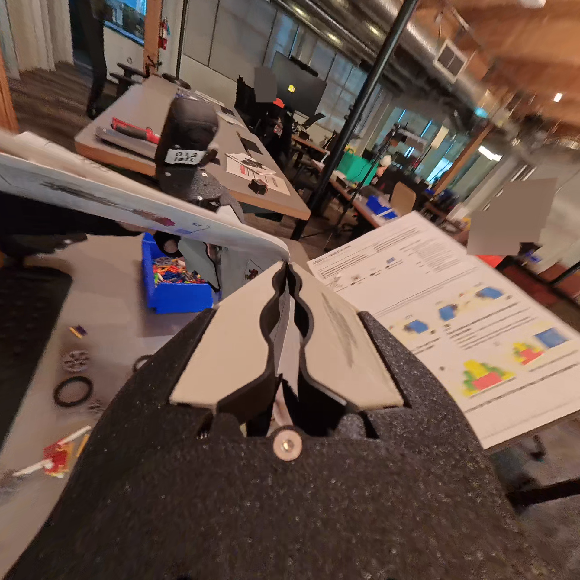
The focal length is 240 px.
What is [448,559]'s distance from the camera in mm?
38

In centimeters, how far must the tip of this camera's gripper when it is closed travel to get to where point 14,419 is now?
44.3

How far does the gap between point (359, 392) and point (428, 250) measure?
521mm

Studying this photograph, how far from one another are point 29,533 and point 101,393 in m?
0.155

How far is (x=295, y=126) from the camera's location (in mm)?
4275

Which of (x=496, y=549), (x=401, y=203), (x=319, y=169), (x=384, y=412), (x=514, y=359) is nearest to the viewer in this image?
(x=496, y=549)

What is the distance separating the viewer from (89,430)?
0.343 metres

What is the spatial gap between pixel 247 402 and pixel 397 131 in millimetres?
2576

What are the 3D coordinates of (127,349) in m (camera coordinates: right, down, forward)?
(-0.297, 0.108, 0.444)

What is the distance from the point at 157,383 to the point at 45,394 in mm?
444

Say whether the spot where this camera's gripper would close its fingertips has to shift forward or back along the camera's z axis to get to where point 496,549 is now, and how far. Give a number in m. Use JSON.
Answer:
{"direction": "back", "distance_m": 0.113}

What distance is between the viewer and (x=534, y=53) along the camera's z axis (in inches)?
138.74

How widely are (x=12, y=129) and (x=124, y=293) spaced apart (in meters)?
0.514

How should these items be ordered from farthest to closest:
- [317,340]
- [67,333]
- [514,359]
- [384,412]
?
1. [67,333]
2. [514,359]
3. [317,340]
4. [384,412]

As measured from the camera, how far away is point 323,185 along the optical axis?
118.0cm

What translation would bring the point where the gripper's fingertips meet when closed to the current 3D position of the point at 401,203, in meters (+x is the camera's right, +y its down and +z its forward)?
(0.957, -0.728, 1.929)

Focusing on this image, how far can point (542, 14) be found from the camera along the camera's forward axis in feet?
10.809

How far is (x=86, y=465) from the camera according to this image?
0.051 meters

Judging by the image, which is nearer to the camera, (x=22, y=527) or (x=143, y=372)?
(x=143, y=372)

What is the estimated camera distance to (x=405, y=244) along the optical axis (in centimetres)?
52.8

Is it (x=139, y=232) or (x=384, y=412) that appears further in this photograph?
(x=139, y=232)

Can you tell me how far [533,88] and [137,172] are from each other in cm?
666.2

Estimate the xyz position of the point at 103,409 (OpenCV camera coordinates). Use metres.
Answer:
(-0.280, 0.180, 0.366)

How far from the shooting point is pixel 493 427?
0.312m

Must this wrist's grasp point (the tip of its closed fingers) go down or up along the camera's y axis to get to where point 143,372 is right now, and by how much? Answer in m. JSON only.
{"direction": "down", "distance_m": 0.039}

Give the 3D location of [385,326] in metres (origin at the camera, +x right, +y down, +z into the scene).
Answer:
(0.173, 0.065, 0.440)

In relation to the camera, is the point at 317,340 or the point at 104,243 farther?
the point at 104,243
